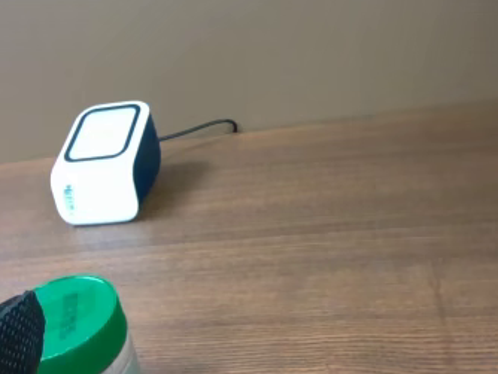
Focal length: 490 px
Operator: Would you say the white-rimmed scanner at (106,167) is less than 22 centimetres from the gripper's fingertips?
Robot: No.
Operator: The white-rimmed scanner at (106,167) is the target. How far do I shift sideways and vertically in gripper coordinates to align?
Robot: Left: 16.9 centimetres, down: 14.9 centimetres.
